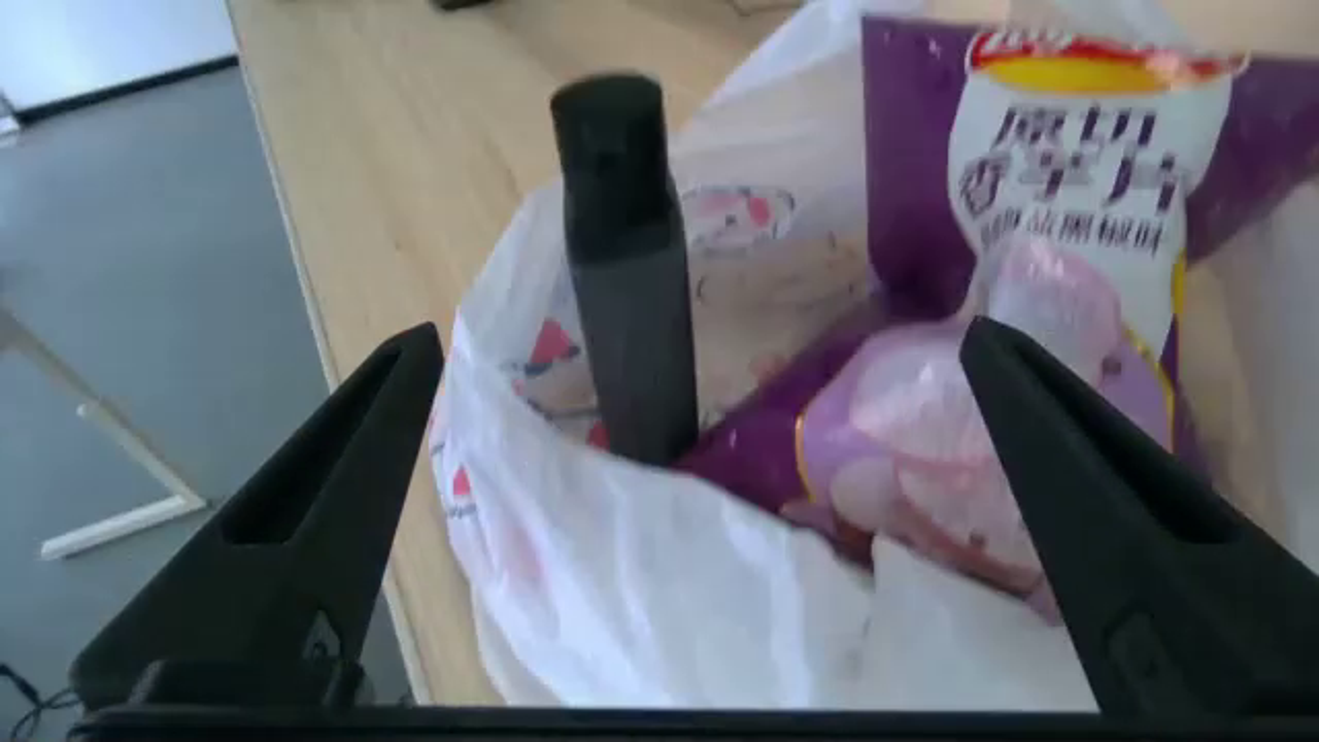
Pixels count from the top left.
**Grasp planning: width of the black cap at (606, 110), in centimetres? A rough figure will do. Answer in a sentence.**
A grasp on the black cap at (606, 110) requires a jaw opening of about 3 cm.

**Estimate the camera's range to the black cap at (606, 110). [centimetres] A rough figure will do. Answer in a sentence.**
The distance from the camera to the black cap at (606, 110) is 16 cm.

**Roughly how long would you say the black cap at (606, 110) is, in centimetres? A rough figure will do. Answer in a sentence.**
Judging from the image, the black cap at (606, 110) is about 4 cm long.

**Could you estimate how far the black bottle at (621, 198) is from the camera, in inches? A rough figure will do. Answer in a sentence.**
From the viewpoint of this photo, the black bottle at (621, 198) is 7 in away.

